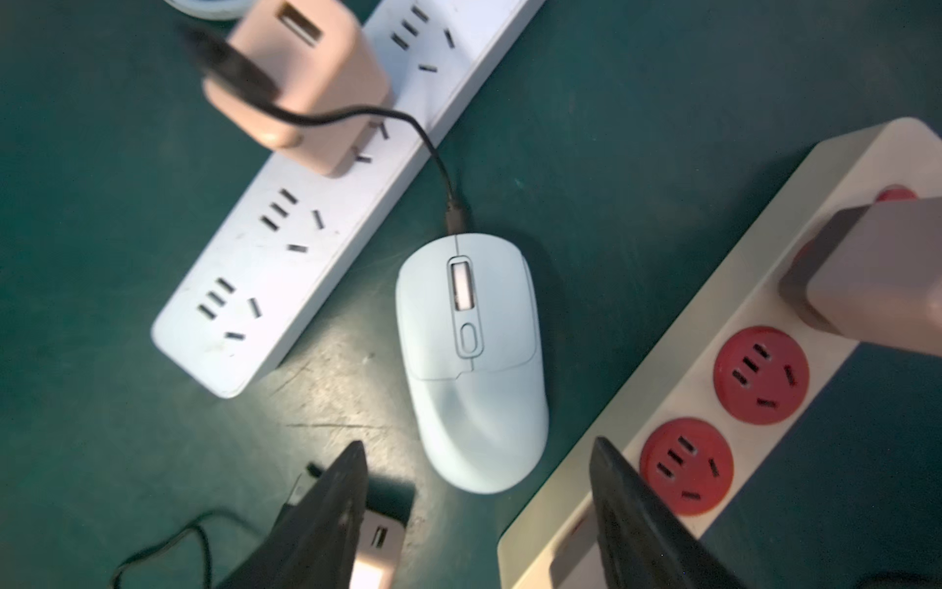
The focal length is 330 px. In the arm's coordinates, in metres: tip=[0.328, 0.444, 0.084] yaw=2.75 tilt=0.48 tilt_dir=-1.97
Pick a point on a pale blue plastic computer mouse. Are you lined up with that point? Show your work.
Pale blue plastic computer mouse: at (472, 361)
Spot straight below the gripper: (471, 416)
Gap right in the picture ≈ 0.000 m
Gap up in the picture ≈ 0.021 m
Picture right, in the arm's axes = (cos(yaw), sin(yaw)) = (cos(2.75), sin(2.75)) = (-0.924, 0.382)
Picture up, in the arm's axes = (-sin(yaw), cos(yaw)) = (-0.382, -0.924)
Move = gap right × picture right + gap up × picture up = 0.000 × (-0.924, 0.382) + 0.021 × (-0.382, -0.924) = (-0.008, -0.019) m
Goal = tip + move = (0.328, 0.444) + (-0.008, -0.019) = (0.320, 0.425) m
Distance to move = √((-0.008)² + (-0.019)²) = 0.021 m
Lined up (within 0.02 m)? 0.021 ≥ 0.02, so no
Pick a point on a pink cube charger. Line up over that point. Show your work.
Pink cube charger: at (300, 82)
Spot straight below the gripper: (471, 416)
Gap right in the picture ≈ -0.046 m
Gap up in the picture ≈ 0.099 m
Picture right, in the arm's axes = (cos(yaw), sin(yaw)) = (cos(2.75), sin(2.75)) = (-0.924, 0.382)
Picture up, in the arm's axes = (-sin(yaw), cos(yaw)) = (-0.382, -0.924)
Move = gap right × picture right + gap up × picture up = -0.046 × (-0.924, 0.382) + 0.099 × (-0.382, -0.924) = (0.005, -0.109) m
Goal = tip + move = (0.328, 0.444) + (0.005, -0.109) = (0.333, 0.335) m
Distance to move = √(0.005² + (-0.109)²) = 0.109 m
Lined up already (within 0.02 m)? 0.109 ≥ 0.02, so no
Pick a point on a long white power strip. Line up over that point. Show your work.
Long white power strip: at (337, 214)
Spot straight below the gripper: (471, 416)
Gap right in the picture ≈ -0.055 m
Gap up in the picture ≈ 0.075 m
Picture right, in the arm's axes = (cos(yaw), sin(yaw)) = (cos(2.75), sin(2.75)) = (-0.924, 0.382)
Picture up, in the arm's axes = (-sin(yaw), cos(yaw)) = (-0.382, -0.924)
Move = gap right × picture right + gap up × picture up = -0.055 × (-0.924, 0.382) + 0.075 × (-0.382, -0.924) = (0.022, -0.090) m
Goal = tip + move = (0.328, 0.444) + (0.022, -0.090) = (0.350, 0.354) m
Distance to move = √(0.022² + (-0.090)²) = 0.093 m
Lined up already (within 0.02 m)? 0.093 ≥ 0.02, so no
